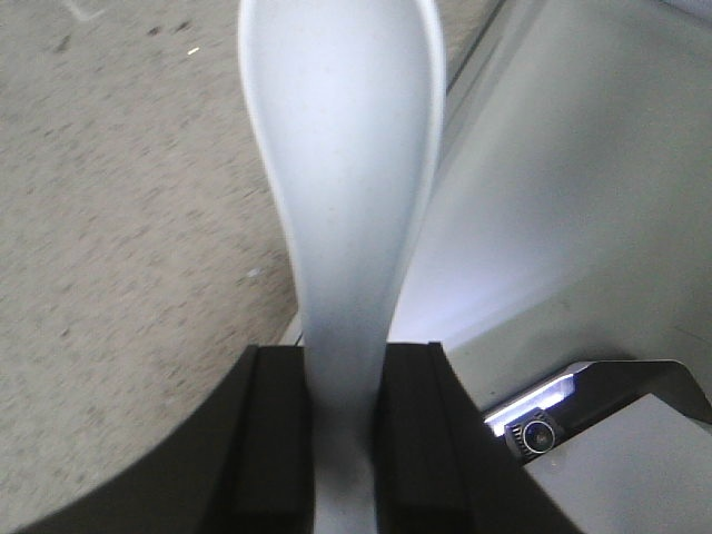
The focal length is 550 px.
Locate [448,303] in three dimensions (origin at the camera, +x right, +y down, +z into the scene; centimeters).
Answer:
(5.8, 3.2, 29.7)

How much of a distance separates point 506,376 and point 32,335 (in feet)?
0.815

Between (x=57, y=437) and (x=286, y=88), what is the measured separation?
256mm

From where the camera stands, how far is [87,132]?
31.4 centimetres

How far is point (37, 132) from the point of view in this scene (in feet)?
1.035

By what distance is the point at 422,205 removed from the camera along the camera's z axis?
0.097 m

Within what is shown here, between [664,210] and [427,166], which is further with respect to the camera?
[664,210]

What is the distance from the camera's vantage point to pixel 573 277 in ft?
0.965

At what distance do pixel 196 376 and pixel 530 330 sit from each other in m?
0.175

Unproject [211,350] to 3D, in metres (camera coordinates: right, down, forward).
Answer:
(-0.067, 0.055, 0.284)

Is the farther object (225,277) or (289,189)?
(225,277)

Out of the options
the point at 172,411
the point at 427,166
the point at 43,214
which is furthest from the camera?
the point at 43,214

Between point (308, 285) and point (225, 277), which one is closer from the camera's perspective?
point (308, 285)

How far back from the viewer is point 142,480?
0.066 meters

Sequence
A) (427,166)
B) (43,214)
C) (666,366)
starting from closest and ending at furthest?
(427,166) < (666,366) < (43,214)

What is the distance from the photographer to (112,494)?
64 mm

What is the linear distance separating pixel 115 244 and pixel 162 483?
255 millimetres

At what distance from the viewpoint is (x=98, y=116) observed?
31.6cm

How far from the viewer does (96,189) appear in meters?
0.306

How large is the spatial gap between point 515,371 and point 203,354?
16.3 cm

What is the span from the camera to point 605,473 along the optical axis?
228 millimetres

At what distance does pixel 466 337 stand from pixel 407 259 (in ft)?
0.683

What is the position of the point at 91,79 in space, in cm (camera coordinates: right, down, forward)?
(-14.5, -9.5, 32.1)
